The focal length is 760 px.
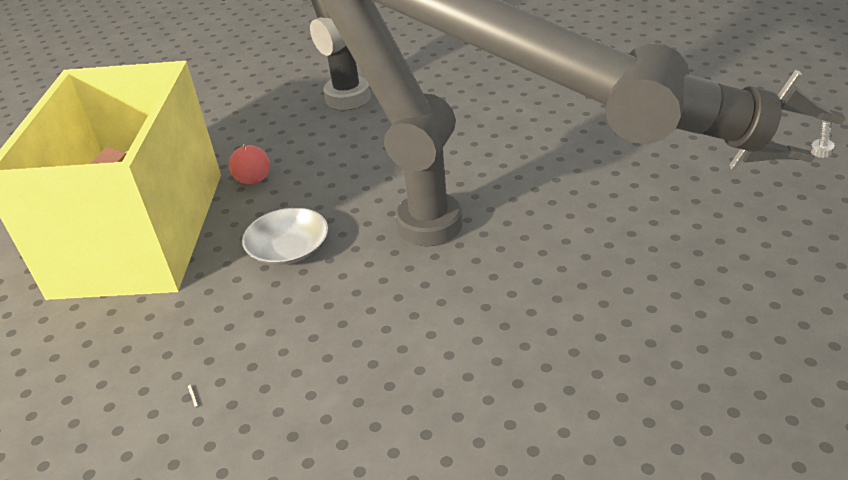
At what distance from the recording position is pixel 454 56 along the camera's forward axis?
1631 millimetres

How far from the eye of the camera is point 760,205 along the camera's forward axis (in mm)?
1158

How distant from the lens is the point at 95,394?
3.197ft

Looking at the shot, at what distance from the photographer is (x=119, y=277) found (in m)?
1.098

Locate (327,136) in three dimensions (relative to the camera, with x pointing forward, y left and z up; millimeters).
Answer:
(1419, 180, 193)

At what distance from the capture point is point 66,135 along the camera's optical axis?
1190 mm

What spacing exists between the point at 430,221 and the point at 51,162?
1.888ft

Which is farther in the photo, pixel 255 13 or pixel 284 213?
pixel 255 13

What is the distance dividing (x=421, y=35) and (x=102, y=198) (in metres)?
0.927

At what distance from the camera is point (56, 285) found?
1.109 metres

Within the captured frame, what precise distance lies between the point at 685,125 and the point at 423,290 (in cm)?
42.5

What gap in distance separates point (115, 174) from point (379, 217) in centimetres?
40.3

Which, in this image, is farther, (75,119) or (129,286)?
(75,119)

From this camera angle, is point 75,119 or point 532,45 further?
point 75,119

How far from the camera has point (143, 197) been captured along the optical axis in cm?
101.5

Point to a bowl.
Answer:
(285, 236)

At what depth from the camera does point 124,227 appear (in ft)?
3.410

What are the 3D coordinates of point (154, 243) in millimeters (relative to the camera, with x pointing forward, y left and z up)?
(1057, 374, -5)
